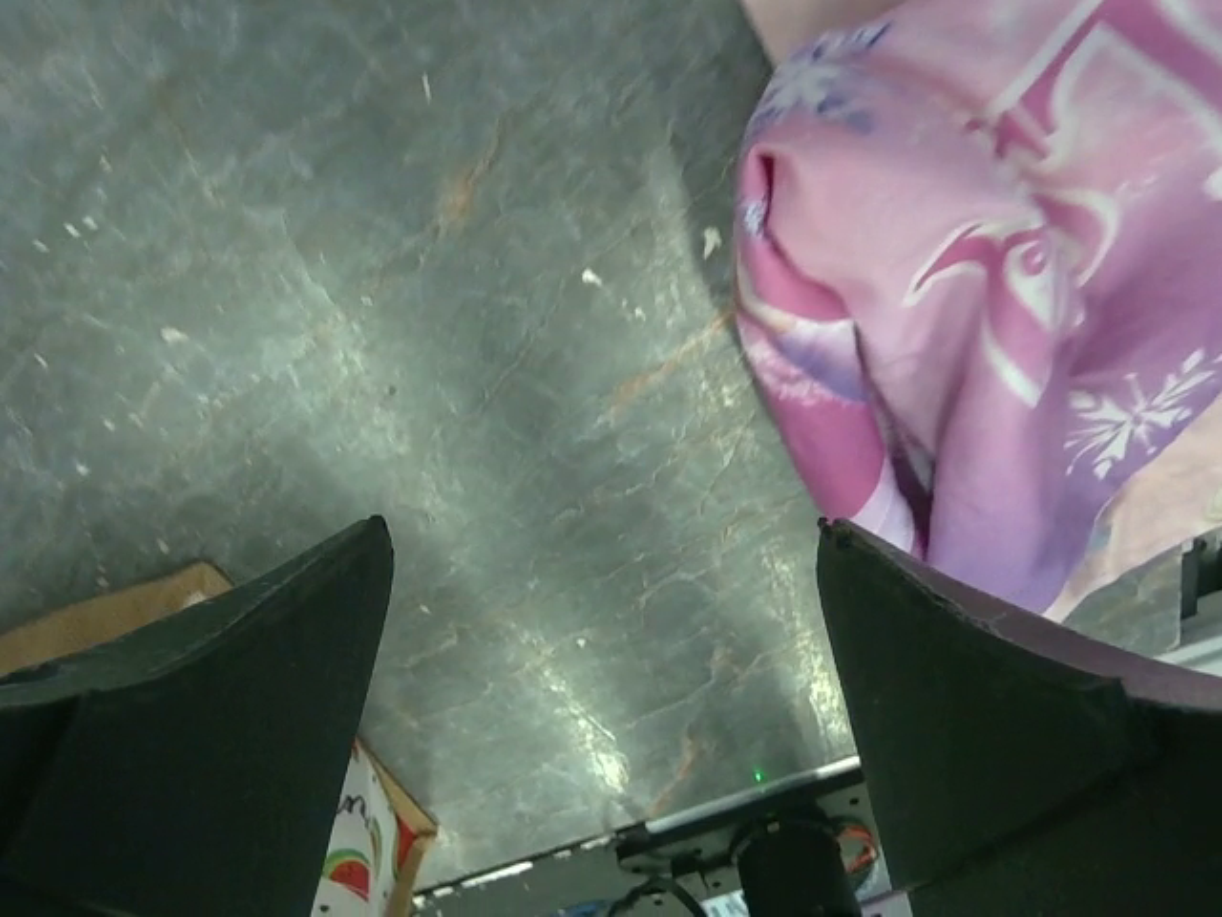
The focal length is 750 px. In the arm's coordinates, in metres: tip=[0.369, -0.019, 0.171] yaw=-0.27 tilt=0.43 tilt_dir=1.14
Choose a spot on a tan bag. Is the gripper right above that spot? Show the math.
Tan bag: pixel (134, 598)
Where the gripper would land: (572, 320)
Error right in the image ≈ -0.197 m
Error up in the image ≈ -0.122 m
Image right, in the arm's axes = (cos(yaw), sin(yaw)) = (cos(-0.27), sin(-0.27)) = (0.964, -0.267)
Image up, in the arm's axes = (-sin(yaw), cos(yaw)) = (0.267, 0.964)
Move = error right × image right + error up × image up = -0.197 × (0.964, -0.267) + (-0.122) × (0.267, 0.964) = (-0.222, -0.065) m
Goal = tip + move = (0.369, -0.019) + (-0.222, -0.065) = (0.147, -0.084) m
Distance to move = √((-0.222)² + (-0.065)²) = 0.231 m
Lined up (within 0.02 m)? 0.231 ≥ 0.02, so no
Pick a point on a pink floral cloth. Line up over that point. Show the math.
Pink floral cloth: pixel (957, 287)
Where the gripper would land: (572, 320)
Error right in the image ≈ 0.117 m
Error up in the image ≈ 0.028 m
Image right, in the arm's axes = (cos(yaw), sin(yaw)) = (cos(-0.27), sin(-0.27)) = (0.964, -0.267)
Image up, in the arm's axes = (-sin(yaw), cos(yaw)) = (0.267, 0.964)
Move = error right × image right + error up × image up = 0.117 × (0.964, -0.267) + 0.028 × (0.267, 0.964) = (0.120, -0.004) m
Goal = tip + move = (0.369, -0.019) + (0.120, -0.004) = (0.489, -0.023) m
Distance to move = √(0.120² + (-0.004)²) = 0.120 m
Already lined up (within 0.02 m)? 0.120 ≥ 0.02, so no
